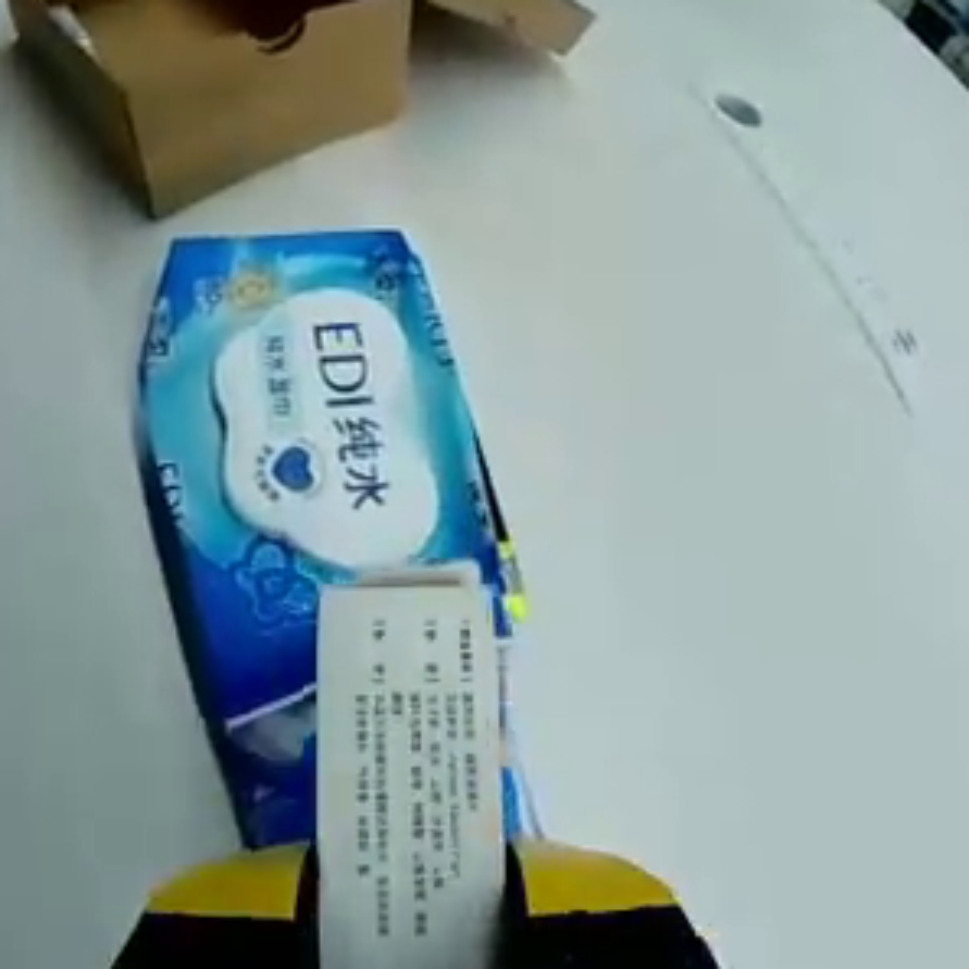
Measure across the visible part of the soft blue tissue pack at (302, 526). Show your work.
Physical size: about 11.3 cm
Edges: (164, 554), (484, 490)
Apparent size = sqrt((484 - 164)^2 + (554 - 490)^2) = 326 px
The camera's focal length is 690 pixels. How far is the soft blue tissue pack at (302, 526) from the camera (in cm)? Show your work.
Depth = focal length * physical size / apparent size = 690 * 11.3 / 326 = 23.9 cm
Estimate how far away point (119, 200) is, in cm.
30.7
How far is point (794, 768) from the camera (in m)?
0.257
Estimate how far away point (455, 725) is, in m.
0.102
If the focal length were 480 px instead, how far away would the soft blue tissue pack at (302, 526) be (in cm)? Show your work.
Depth = focal length * physical size / apparent size = 480 * 11.3 / 326 = 16.6 cm
